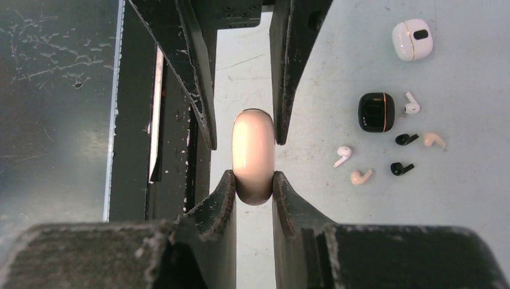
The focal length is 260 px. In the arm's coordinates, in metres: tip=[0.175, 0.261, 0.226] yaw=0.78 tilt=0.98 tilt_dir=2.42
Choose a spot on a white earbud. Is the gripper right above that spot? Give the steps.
White earbud: at (344, 150)
Going straight down, the gripper lands at: (255, 176)
Offset right in the picture ≈ 0.095 m
Offset up in the picture ≈ 0.029 m
Picture right, in the arm's axes = (cos(yaw), sin(yaw)) = (cos(0.78), sin(0.78)) = (0.711, 0.703)
Picture up, in the arm's axes = (-sin(yaw), cos(yaw)) = (-0.703, 0.711)
Move = offset right × picture right + offset up × picture up = 0.095 × (0.711, 0.703) + 0.029 × (-0.703, 0.711) = (0.047, 0.087) m
Target = tip + move = (0.175, 0.261) + (0.047, 0.087) = (0.222, 0.348) m
Length of the move = √(0.047² + 0.087²) = 0.099 m
Lined up (within 0.02 m)? 0.099 ≥ 0.02, so no
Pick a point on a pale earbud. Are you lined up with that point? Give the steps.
Pale earbud: at (430, 138)
Going straight down, the gripper lands at: (255, 176)
Offset right in the picture ≈ 0.205 m
Offset up in the picture ≈ 0.044 m
Picture right, in the arm's axes = (cos(yaw), sin(yaw)) = (cos(0.78), sin(0.78)) = (0.711, 0.703)
Picture up, in the arm's axes = (-sin(yaw), cos(yaw)) = (-0.703, 0.711)
Move = offset right × picture right + offset up × picture up = 0.205 × (0.711, 0.703) + 0.044 × (-0.703, 0.711) = (0.115, 0.175) m
Target = tip + move = (0.175, 0.261) + (0.115, 0.175) = (0.290, 0.436) m
Length of the move = √(0.115² + 0.175²) = 0.209 m
Lined up (within 0.02 m)? 0.209 ≥ 0.02, so no
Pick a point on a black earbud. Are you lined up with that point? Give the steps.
Black earbud: at (399, 170)
Going straight down, the gripper lands at: (255, 176)
Offset right in the picture ≈ 0.165 m
Offset up in the picture ≈ 0.002 m
Picture right, in the arm's axes = (cos(yaw), sin(yaw)) = (cos(0.78), sin(0.78)) = (0.711, 0.703)
Picture up, in the arm's axes = (-sin(yaw), cos(yaw)) = (-0.703, 0.711)
Move = offset right × picture right + offset up × picture up = 0.165 × (0.711, 0.703) + 0.002 × (-0.703, 0.711) = (0.116, 0.117) m
Target = tip + move = (0.175, 0.261) + (0.116, 0.117) = (0.291, 0.378) m
Length of the move = √(0.116² + 0.117²) = 0.165 m
Lined up (within 0.02 m)? 0.165 ≥ 0.02, so no
